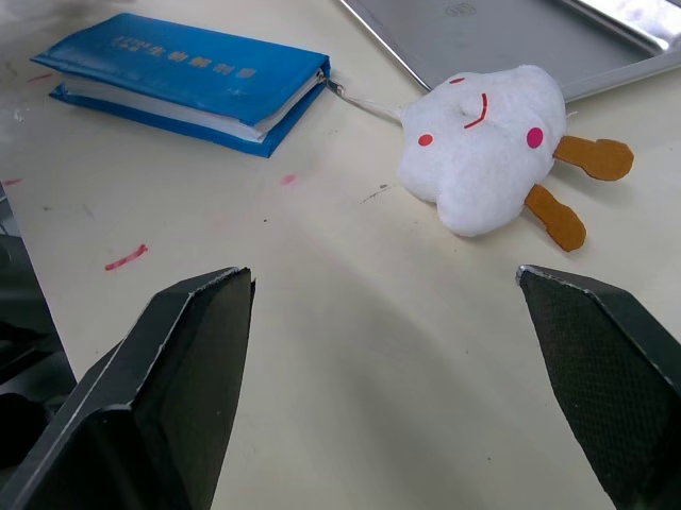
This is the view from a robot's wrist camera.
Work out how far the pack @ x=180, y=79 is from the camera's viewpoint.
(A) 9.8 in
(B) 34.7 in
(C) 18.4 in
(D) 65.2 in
A

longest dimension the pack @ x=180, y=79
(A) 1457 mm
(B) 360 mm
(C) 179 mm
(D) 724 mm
C

